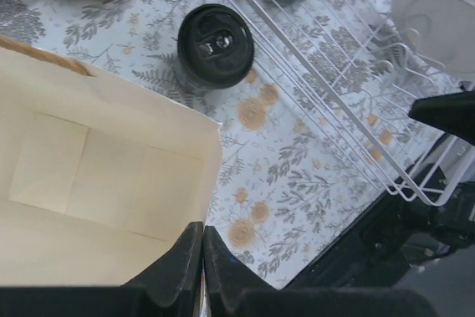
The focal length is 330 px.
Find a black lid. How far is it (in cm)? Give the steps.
Position in the image: (216, 45)
Edge pixels: (180, 27), (252, 63)
Apparent span = √((252 - 180)² + (63 - 27)²) = 80 px
Actual span ≈ 8.5 cm
Depth = focal length · actual span / apparent span = 330 · 8.5 / 80 = 35.1 cm
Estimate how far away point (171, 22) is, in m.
0.436
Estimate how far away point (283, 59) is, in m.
0.481
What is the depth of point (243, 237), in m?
0.471
